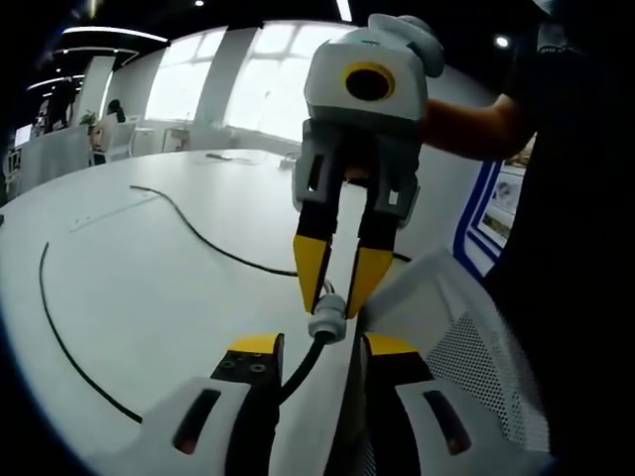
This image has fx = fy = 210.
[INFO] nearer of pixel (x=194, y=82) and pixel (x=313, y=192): Pixel (x=313, y=192)
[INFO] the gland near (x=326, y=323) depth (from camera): 11 cm
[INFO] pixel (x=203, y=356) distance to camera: 18 cm
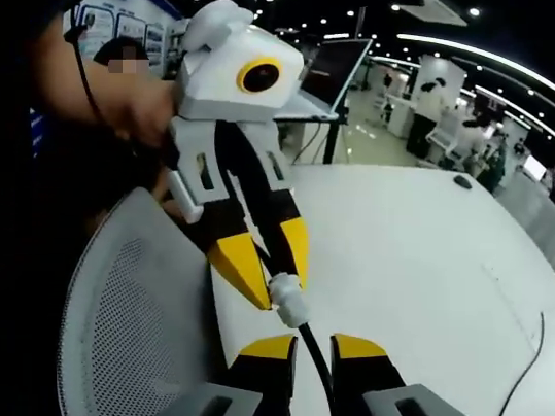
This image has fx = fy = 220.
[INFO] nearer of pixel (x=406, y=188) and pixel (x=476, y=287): Pixel (x=476, y=287)
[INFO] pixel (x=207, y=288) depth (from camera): 30 cm
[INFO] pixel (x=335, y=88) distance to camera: 51 cm
